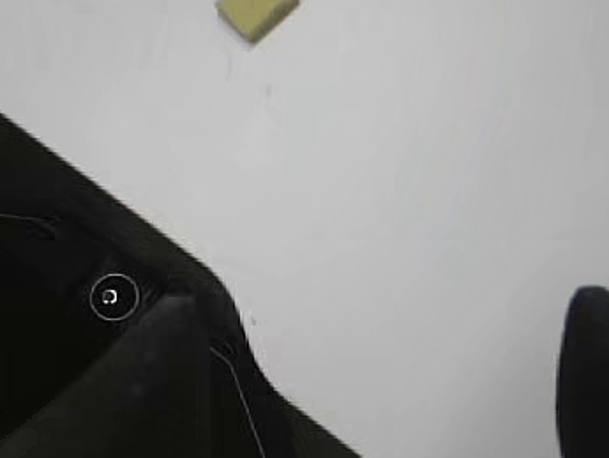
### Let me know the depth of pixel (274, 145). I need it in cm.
around 38.4 cm

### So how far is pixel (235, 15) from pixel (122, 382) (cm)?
around 30.4 cm

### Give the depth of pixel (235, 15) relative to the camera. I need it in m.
around 0.380 m

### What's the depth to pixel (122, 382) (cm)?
around 9.6 cm

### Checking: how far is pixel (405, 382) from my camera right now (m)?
around 0.372 m

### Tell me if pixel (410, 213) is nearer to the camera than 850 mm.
yep

